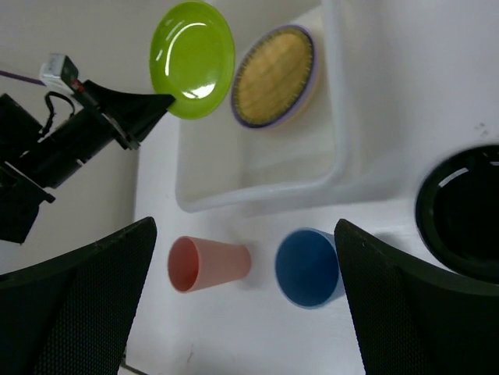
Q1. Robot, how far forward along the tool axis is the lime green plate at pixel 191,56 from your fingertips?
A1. 32.4 centimetres

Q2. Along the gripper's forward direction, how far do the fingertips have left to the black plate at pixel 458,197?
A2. 13.4 centimetres

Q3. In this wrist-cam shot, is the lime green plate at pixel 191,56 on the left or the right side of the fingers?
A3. left

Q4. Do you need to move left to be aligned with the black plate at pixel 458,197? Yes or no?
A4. no

